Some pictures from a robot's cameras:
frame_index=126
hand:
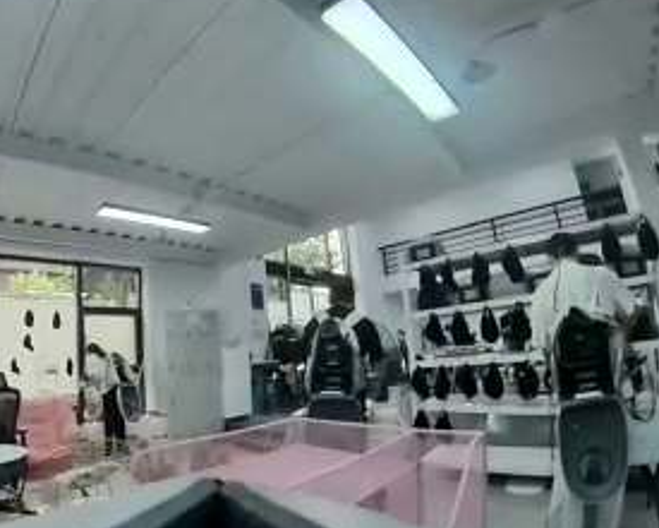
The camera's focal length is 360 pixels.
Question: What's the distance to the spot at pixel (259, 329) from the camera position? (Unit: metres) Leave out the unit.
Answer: 5.85

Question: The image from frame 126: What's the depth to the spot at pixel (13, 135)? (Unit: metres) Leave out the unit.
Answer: 1.93

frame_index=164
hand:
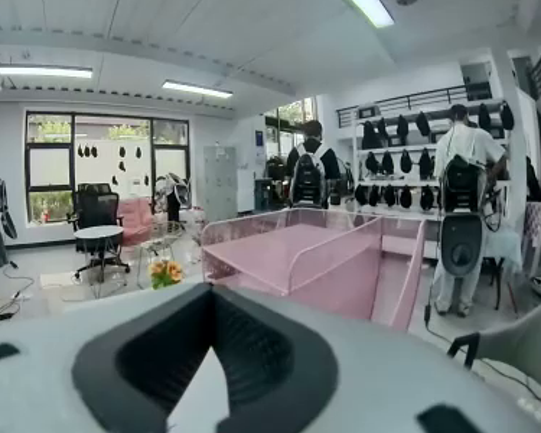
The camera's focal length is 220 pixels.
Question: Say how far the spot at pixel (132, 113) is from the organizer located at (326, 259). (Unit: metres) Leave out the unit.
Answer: 4.86

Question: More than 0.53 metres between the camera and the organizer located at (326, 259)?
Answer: no

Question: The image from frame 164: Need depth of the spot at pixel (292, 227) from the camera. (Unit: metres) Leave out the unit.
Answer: 0.58

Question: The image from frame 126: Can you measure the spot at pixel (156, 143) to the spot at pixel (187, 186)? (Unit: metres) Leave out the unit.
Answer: 0.68

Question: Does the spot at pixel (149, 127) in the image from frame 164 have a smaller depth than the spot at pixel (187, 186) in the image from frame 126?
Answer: no

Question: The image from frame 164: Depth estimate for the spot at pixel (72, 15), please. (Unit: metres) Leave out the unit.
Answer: 0.97

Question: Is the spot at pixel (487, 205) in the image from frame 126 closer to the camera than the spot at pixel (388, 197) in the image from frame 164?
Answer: no

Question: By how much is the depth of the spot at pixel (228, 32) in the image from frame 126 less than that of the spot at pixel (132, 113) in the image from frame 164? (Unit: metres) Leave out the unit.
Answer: 1.81

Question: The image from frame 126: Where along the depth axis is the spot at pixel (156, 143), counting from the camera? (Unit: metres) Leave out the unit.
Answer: 2.56

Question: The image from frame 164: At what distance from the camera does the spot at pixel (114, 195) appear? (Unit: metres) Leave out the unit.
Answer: 2.36

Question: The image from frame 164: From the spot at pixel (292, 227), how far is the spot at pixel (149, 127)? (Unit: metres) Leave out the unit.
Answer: 4.63

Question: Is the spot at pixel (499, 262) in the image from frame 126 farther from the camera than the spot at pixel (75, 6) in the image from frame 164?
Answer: yes

